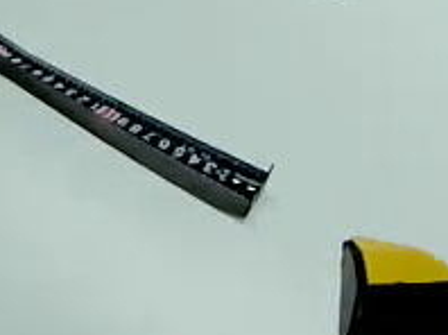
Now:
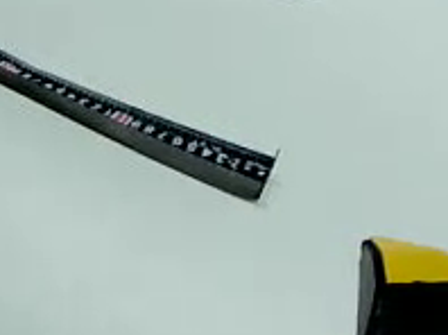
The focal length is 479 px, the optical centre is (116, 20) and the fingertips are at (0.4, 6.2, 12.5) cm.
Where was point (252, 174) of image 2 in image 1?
[240, 189]
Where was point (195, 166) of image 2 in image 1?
[181, 174]
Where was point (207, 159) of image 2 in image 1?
[193, 167]
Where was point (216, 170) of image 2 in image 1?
[202, 181]
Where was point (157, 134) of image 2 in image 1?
[143, 135]
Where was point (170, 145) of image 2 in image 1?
[157, 149]
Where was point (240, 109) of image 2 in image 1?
[241, 115]
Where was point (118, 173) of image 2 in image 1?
[104, 173]
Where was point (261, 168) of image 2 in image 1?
[251, 183]
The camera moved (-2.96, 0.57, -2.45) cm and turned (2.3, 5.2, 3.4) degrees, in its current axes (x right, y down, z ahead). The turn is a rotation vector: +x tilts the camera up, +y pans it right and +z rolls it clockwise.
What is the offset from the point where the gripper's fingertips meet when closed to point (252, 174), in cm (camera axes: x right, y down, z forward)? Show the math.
Match in image 1: (240, 189)
Lens distortion: large, but it mostly cancels out here
Corrected for the turn = (240, 189) rotated by (-2.3, -5.2, -3.4) degrees = (206, 201)
Parallax in x = 206 − 252 = -46 px
Pixels from centre = 206 − 116 = 90 px
Depth = (focal length × move right − pixels from centre × move ahead) / parallax = (479 × (-2.96) − 90 × (-2.45)) / (-46) = (-1417.84 − (-220.5)) / (-46) = -1197.34 / (-46) = 26.0 cm
Right of the camera ≈ 7.9 cm
Down from the camera ≈ 8.9 cm
From the fingertips = (right, down, depth) − fingertips = (7.9, 8.9, 26.0) − (0.4, 6.2, 12.5) = (7.5, 2.7, 13.5) cm
Would closing now pinch that exact spot? no
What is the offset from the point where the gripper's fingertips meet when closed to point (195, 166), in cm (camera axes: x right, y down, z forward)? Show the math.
Match in image 1: (181, 174)
Lens distortion: small
Corrected for the turn = (181, 174) rotated by (-2.3, -5.2, -3.4) degrees = (147, 191)
Parallax in x = 147 − 195 = -48 px
Pixels from centre = 147 − 116 = 31 px
Depth = (focal length × move right − pixels from centre × move ahead) / parallax = (479 × (-2.96) − 31 × (-2.45)) / (-48) = (-1417.84 − (-75.95)) / (-48) = -1341.89 / (-48) = 28.0 cm
Right of the camera ≈ 4.8 cm
Down from the camera ≈ 8.8 cm
From the fingertips = (right, down, depth) − fingertips = (4.8, 8.8, 28.0) − (0.4, 6.2, 12.5) = (4.4, 2.6, 15.5) cm
Would closing now pinch that exact spot? no
